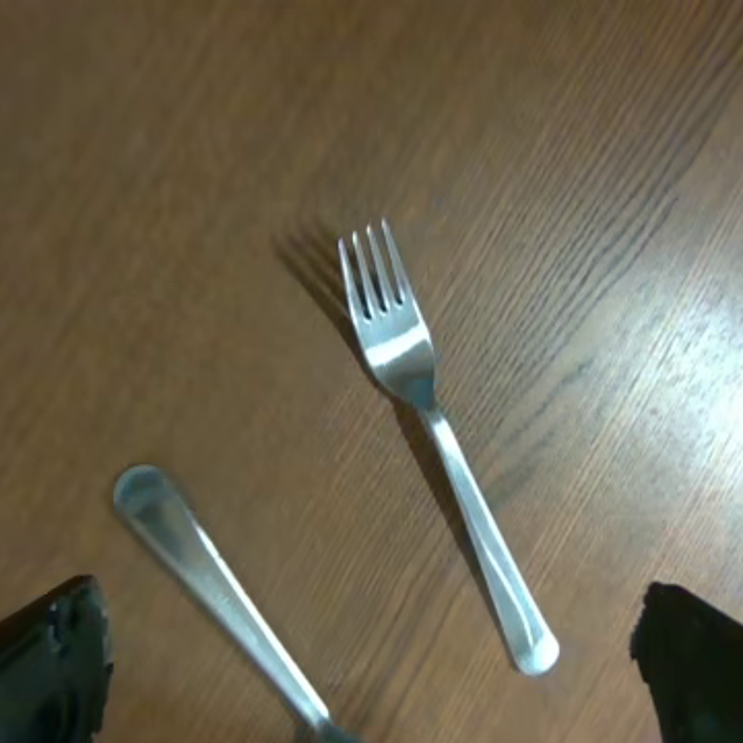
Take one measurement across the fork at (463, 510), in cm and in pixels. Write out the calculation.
Physical span ≈ 18.8 cm
Edge pixels: (352, 234), (530, 674)
Span in pixels = √((530 − 352)² + (674 − 234)²) = 475 px
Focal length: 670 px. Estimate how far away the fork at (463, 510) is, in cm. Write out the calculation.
Depth = focal length × physical span ÷ span in pixels = 670 × 18.8 ÷ 475 = 26.5 cm
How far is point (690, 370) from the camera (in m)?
0.28
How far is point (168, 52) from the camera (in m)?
0.23
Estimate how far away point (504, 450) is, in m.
0.27
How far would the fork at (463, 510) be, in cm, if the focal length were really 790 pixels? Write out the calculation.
Depth = focal length × physical span ÷ span in pixels = 790 × 18.8 ÷ 475 = 31.3 cm
